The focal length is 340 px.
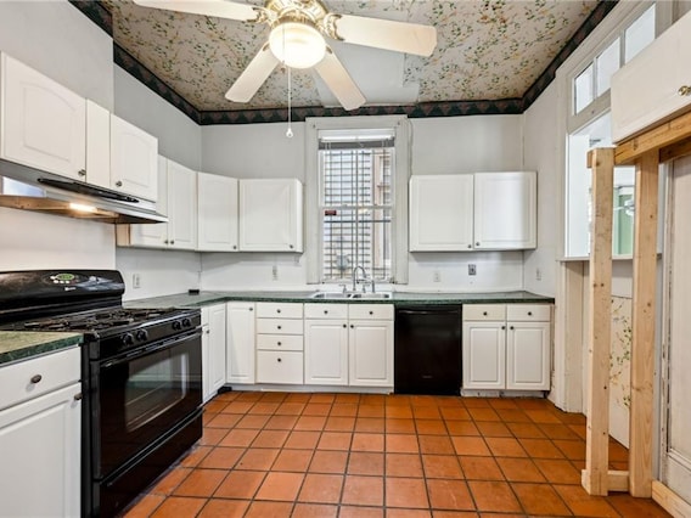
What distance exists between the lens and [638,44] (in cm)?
197

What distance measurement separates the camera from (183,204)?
3.12 metres

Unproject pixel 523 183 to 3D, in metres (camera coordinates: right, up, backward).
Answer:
(1.70, 0.72, -3.20)

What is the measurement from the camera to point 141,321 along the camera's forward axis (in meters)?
1.83

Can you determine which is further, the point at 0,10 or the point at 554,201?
the point at 554,201

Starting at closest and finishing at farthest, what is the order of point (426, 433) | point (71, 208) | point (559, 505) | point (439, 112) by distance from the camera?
point (559, 505) → point (71, 208) → point (426, 433) → point (439, 112)

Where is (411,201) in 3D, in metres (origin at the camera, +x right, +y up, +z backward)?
(0.66, 0.57, -3.36)

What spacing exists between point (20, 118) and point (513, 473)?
3.11m

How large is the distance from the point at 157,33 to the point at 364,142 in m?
2.01

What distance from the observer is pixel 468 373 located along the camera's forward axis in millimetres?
3001

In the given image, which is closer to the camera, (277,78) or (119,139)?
(119,139)

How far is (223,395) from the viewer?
10.5 feet

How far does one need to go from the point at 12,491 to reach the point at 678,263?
2.92 metres

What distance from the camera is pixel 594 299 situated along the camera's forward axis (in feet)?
5.80

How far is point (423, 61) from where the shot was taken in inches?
111

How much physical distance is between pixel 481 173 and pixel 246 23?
235 cm

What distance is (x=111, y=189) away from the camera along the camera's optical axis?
2.17 meters

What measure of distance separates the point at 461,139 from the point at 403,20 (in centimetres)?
154

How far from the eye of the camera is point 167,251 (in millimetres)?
3264

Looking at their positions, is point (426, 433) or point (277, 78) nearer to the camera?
point (426, 433)

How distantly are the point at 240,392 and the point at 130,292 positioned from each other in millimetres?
1304

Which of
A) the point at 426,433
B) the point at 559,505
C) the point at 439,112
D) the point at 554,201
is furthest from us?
the point at 439,112

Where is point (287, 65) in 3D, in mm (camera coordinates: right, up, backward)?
(-271, 921, -1649)
